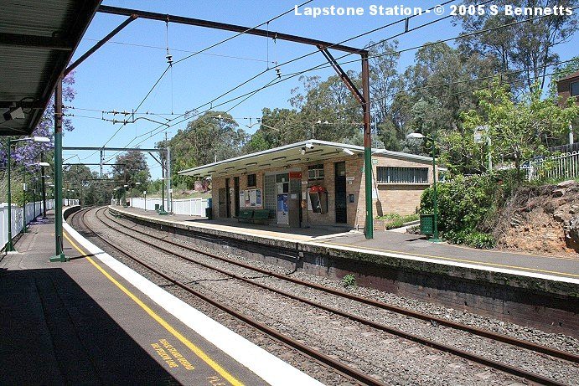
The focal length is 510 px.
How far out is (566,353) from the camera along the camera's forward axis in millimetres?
7363

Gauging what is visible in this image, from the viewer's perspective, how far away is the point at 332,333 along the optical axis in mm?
9250

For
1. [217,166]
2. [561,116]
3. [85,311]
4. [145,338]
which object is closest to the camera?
[145,338]

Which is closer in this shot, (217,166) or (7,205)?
(7,205)

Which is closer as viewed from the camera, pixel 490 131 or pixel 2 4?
pixel 2 4

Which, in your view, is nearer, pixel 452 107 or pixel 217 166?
pixel 217 166

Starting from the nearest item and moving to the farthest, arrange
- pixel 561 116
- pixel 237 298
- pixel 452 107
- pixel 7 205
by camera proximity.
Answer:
1. pixel 237 298
2. pixel 561 116
3. pixel 7 205
4. pixel 452 107

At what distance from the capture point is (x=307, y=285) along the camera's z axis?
1388 cm

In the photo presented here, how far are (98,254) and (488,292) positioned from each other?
15.1 meters

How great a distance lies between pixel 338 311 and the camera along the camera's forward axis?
34.6 feet

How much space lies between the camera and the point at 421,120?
49.9 m

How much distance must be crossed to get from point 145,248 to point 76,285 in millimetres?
12694

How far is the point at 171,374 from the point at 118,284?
24.1 feet

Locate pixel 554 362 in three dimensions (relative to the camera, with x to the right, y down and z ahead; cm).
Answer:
(381, 245, 737)

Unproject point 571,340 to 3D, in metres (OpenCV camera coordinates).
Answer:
(4.62, 2.41, 8.38)

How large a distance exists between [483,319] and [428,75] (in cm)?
4842

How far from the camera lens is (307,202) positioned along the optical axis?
24625 millimetres

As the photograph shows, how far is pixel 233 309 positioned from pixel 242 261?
27.4 ft

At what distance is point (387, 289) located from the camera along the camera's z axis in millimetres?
12891

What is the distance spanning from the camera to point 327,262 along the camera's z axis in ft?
50.6

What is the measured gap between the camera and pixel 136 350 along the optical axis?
7.20 metres

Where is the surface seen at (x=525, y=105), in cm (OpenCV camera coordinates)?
(777, -289, 1683)

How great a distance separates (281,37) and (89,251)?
1191cm
